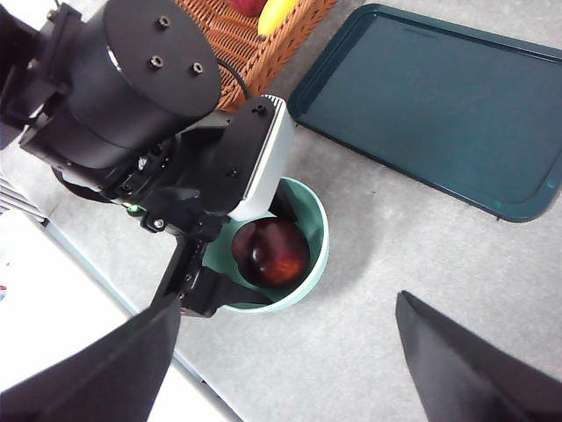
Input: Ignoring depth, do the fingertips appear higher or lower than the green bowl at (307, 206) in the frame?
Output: lower
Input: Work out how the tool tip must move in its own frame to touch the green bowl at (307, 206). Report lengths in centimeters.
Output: right: 1.6 cm; down: 4.6 cm; forward: 20.8 cm
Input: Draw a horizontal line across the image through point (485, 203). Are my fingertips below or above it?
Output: below
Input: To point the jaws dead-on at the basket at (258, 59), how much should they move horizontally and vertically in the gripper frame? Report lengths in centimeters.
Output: left: 3.0 cm; up: 6.9 cm
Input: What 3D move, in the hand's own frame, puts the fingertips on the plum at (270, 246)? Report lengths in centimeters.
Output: left: 1.5 cm; down: 6.8 cm; forward: 17.7 cm
